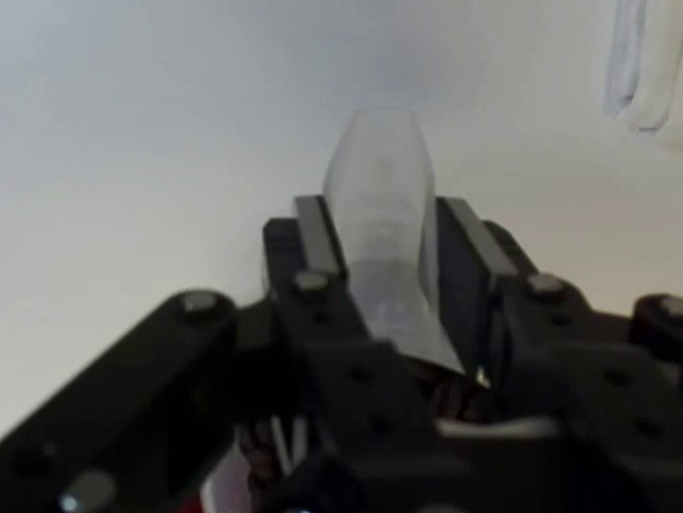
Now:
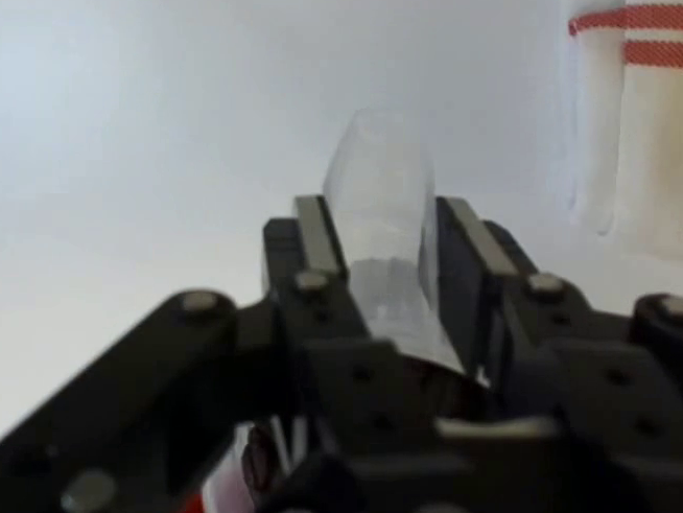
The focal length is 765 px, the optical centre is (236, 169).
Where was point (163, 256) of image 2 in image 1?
[198, 126]
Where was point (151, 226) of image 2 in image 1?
[188, 94]
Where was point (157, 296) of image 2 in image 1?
[188, 167]
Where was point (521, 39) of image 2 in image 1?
out of view
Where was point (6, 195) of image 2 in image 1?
[22, 50]
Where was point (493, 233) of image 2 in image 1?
on the gripper
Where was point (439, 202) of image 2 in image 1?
on the gripper
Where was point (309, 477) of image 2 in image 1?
on the gripper
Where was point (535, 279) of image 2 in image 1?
on the gripper
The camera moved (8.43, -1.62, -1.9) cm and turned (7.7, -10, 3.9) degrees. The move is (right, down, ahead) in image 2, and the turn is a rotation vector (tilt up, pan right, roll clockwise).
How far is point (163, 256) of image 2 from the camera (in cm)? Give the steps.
Match in image 1: (198, 126)
Lens distortion: small
Corrected for the turn = (198, 126) rotated by (-7.7, 10, -3.9) degrees = (333, 227)
Disparity in x = 333 - 163 = 170 px
Pixels from centre = 333 - 236 = 97 px
Depth = (focal length · move right - pixels from centre · move ahead) / disparity = (765 · 8.43 - 97 · (-1.9)) / 170 = (6448.95 - (-184.3)) / 170 = 6633.25 / 170 = 39.0 cm
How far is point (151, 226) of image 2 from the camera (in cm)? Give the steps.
Match in image 1: (188, 94)
Lens distortion: small
Corrected for the turn = (188, 94) rotated by (-7.7, 10, -3.9) degrees = (320, 196)
Disparity in x = 320 - 151 = 169 px
Pixels from centre = 320 - 236 = 84 px
Depth = (focal length · move right - pixels from centre · move ahead) / disparity = (765 · 8.43 - 84 · (-1.9)) / 169 = (6448.95 - (-159.6)) / 169 = 6608.55 / 169 = 39.1 cm
